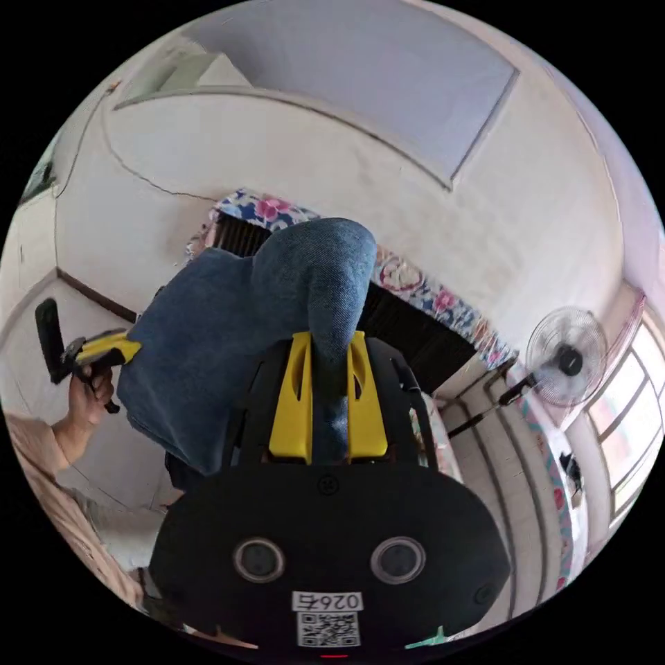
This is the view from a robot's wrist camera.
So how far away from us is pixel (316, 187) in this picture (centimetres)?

61.6 cm

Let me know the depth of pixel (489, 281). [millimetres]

918 mm

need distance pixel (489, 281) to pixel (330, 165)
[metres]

1.061 m

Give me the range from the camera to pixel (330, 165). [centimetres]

57.0 cm

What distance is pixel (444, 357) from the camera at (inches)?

39.6 in

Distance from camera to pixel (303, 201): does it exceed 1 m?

no

